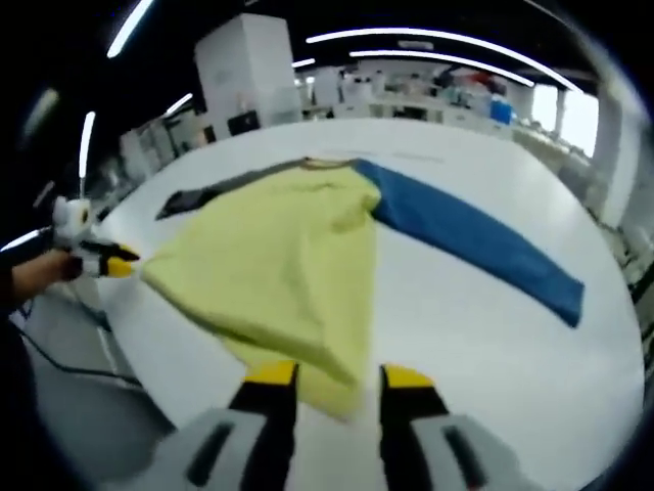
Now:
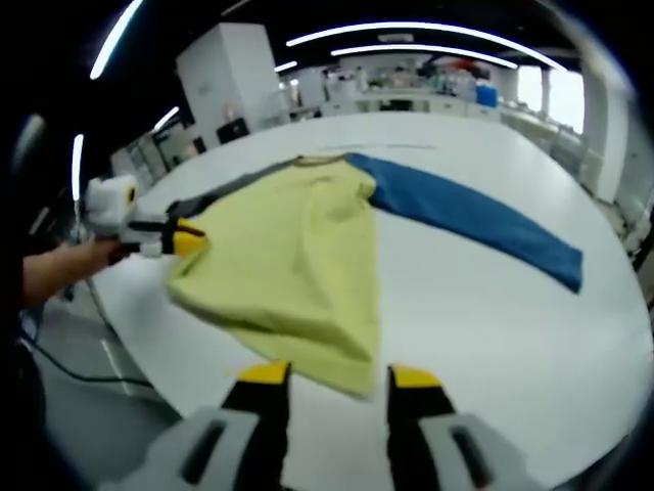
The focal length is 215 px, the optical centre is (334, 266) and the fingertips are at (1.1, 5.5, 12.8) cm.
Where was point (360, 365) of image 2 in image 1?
[344, 387]
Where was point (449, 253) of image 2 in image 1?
[447, 277]
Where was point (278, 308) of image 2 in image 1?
[265, 320]
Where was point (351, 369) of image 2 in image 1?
[334, 391]
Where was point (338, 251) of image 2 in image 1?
[334, 265]
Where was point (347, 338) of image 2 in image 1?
[334, 359]
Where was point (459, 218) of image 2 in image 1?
[461, 239]
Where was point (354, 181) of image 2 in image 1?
[358, 190]
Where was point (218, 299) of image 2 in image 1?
[207, 303]
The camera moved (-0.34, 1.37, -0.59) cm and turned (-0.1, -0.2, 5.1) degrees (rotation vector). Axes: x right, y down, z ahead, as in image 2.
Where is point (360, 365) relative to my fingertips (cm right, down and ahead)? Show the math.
Same point in image 1: (344, 387)
Lens distortion: too large to triangulate
Depth by eye ≈ 13.7 cm
Right of the camera ≈ 1.9 cm
Down from the camera ≈ 6.8 cm
Offset = (right, down, depth) - fingertips = (1.9, 6.8, 13.7) - (1.1, 5.5, 12.8) = (0.8, 1.3, 0.9) cm
Would the fingertips close on that exact spot? maybe
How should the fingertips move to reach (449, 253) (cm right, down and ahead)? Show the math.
Same point in image 1: (447, 277)
Lens distortion: too large to triangulate
Depth by eye ≈ 19.3 cm
Right of the camera ≈ 11.5 cm
Down from the camera ≈ -1.3 cm
Offset = (right, down, depth) - fingertips = (11.5, -1.3, 19.3) - (1.1, 5.5, 12.8) = (10.4, -6.8, 6.5) cm
Would the fingertips close on that exact spot? no
